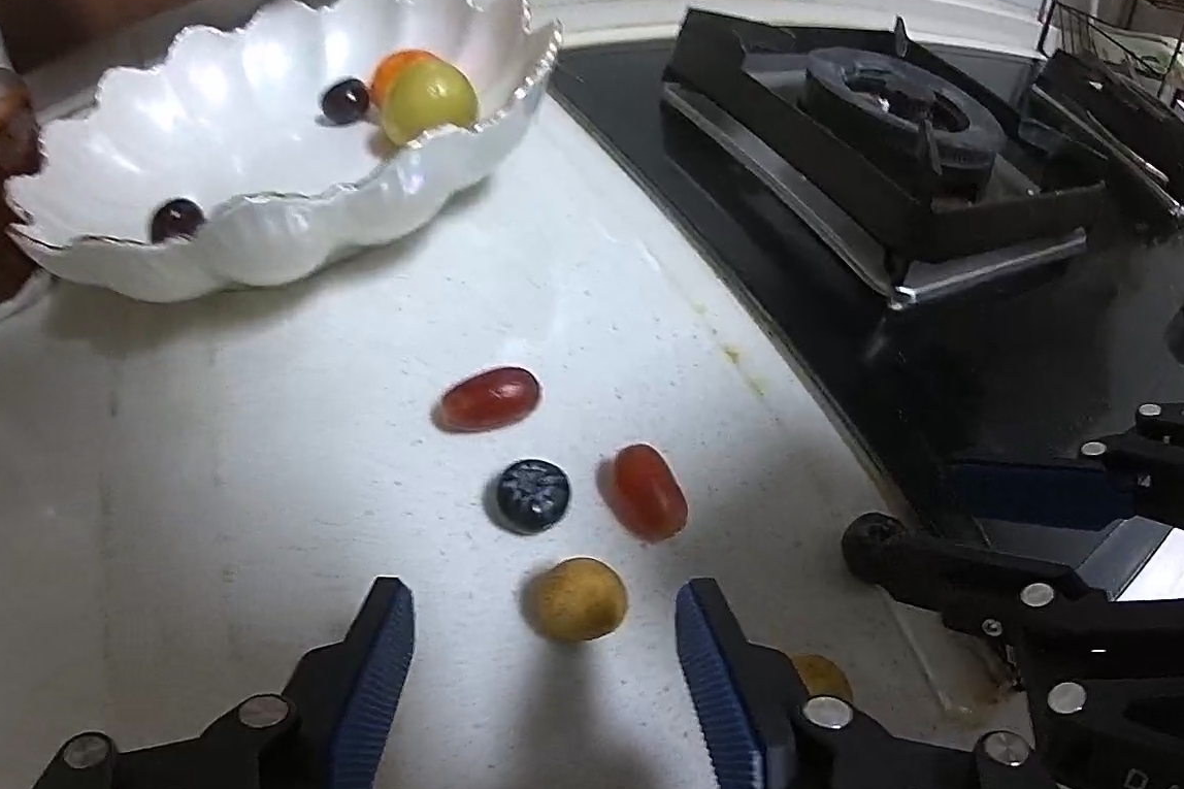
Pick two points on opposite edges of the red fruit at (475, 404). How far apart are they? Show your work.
Actual size ≈ 3.4 cm
Endpoints: (437, 417), (538, 384)
Size in the image = √((538 − 437)² + (417 − 384)²) = 106 px
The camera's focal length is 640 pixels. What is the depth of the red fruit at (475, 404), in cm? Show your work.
Depth = focal length × actual size ÷ size in the image = 640 × 3.4 ÷ 106 = 20.5 cm
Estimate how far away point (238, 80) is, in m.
0.33
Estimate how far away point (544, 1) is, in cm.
39.5
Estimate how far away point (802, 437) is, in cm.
20.2
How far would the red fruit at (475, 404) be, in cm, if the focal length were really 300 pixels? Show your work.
Depth = focal length × actual size ÷ size in the image = 300 × 3.4 ÷ 106 = 9.6 cm
